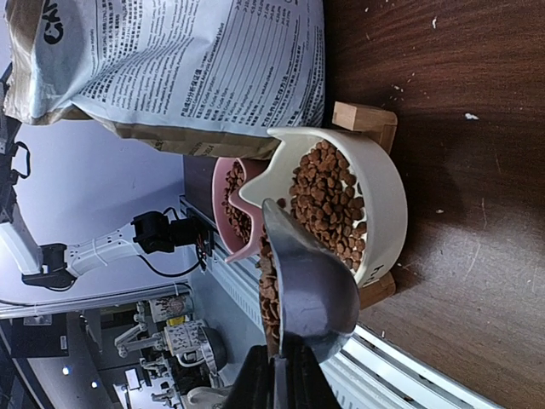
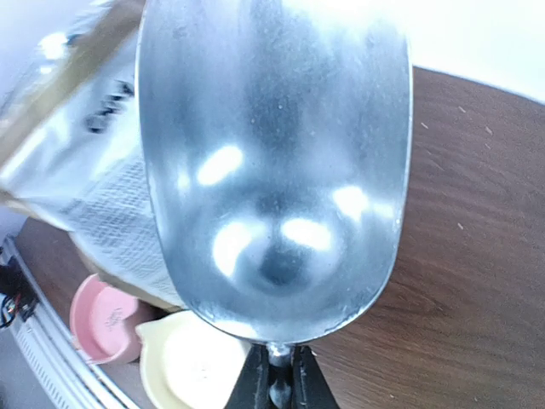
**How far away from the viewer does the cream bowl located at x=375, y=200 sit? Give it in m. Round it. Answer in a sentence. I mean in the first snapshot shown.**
The depth is 0.16 m.

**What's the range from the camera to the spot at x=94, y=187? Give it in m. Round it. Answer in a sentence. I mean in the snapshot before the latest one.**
The camera is 0.70 m from the spot at x=94, y=187.

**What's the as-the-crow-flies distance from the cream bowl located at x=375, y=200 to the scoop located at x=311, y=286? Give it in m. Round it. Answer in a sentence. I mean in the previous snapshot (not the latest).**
The distance is about 0.08 m.

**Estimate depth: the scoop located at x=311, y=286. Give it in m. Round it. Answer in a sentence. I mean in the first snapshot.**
It's roughly 0.10 m from the lens.

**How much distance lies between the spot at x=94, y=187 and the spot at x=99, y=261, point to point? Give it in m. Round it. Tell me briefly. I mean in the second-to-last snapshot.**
About 0.25 m.

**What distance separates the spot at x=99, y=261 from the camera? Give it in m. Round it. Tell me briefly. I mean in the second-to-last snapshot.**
Somewhere near 0.55 m.

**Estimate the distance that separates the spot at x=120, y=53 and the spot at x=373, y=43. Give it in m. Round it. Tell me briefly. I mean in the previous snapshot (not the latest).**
About 0.19 m apart.

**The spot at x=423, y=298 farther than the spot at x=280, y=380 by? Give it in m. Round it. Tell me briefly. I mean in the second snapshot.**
Estimated 0.21 m.

